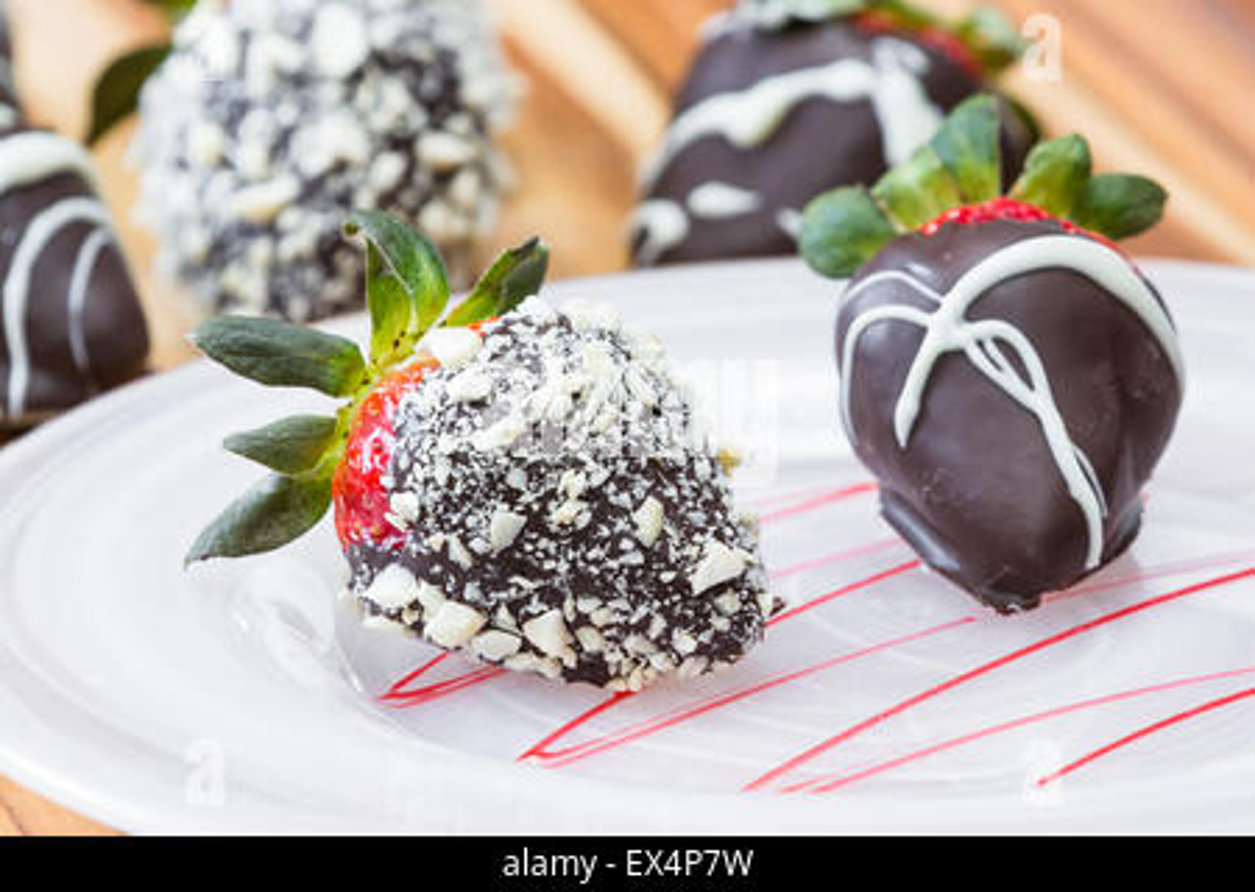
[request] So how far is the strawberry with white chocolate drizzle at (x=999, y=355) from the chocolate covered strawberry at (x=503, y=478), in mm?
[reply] 54 millimetres
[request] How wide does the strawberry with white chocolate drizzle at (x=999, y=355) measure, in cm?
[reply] Maybe 3.4 centimetres.
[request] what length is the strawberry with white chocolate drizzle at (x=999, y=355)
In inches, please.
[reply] 2.0 inches, roughly.
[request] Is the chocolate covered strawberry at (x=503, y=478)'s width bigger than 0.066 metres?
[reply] Nope
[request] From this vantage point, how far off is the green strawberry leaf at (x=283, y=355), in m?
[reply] Roughly 0.285 metres.
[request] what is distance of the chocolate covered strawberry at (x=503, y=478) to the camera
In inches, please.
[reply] Roughly 11.0 inches.
